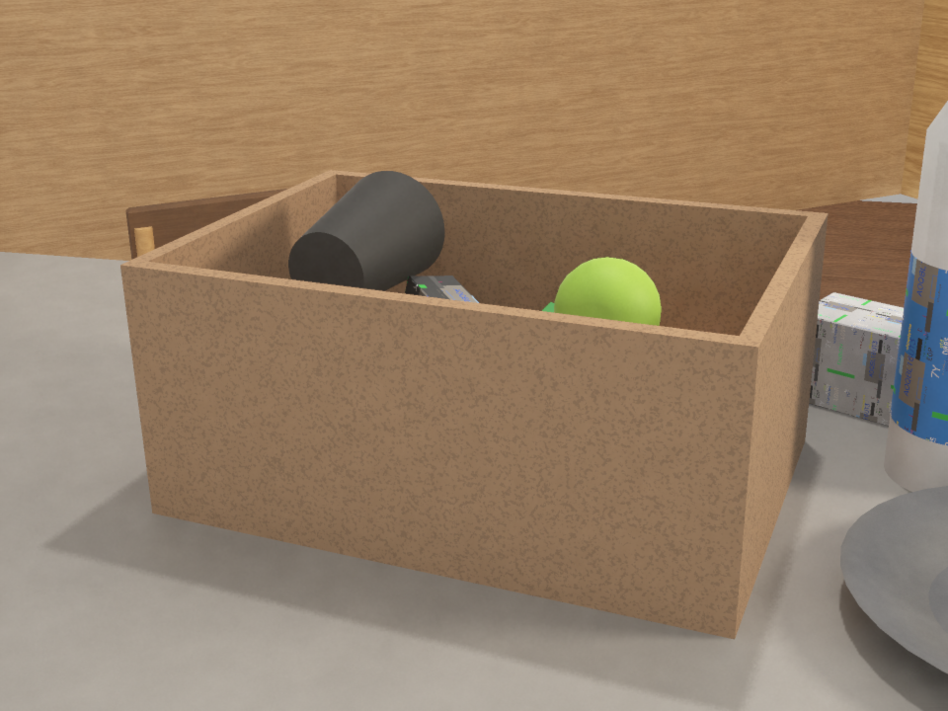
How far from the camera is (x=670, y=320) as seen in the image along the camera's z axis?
0.866 m

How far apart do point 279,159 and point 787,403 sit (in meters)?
3.420

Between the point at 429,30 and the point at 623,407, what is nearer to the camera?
the point at 623,407

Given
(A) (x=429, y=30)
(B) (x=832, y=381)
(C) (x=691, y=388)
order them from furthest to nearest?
(A) (x=429, y=30), (B) (x=832, y=381), (C) (x=691, y=388)

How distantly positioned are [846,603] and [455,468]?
234 mm

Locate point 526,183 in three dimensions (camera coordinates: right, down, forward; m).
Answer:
(0.194, -0.632, 4.406)

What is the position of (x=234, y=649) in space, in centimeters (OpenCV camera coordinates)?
(-12.9, 15.8, 64.6)

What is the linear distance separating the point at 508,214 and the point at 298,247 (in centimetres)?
18.6

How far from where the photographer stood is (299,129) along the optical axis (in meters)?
3.974

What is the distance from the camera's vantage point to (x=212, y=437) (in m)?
0.741

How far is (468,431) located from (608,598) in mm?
122

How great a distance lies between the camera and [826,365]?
0.911 metres

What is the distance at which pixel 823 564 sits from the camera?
71.7 centimetres

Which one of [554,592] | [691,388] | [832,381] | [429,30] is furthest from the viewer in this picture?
[429,30]

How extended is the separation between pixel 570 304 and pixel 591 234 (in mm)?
186

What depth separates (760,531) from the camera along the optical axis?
69.3 cm

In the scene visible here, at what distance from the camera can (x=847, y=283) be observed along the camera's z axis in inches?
161.65

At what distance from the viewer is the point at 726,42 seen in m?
4.569

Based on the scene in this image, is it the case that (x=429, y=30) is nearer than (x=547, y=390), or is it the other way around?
(x=547, y=390)

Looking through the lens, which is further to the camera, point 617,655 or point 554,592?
point 554,592

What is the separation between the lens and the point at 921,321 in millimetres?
763

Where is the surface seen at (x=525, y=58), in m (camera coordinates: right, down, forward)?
(0.183, -1.047, 4.236)

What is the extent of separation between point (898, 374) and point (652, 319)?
212 mm
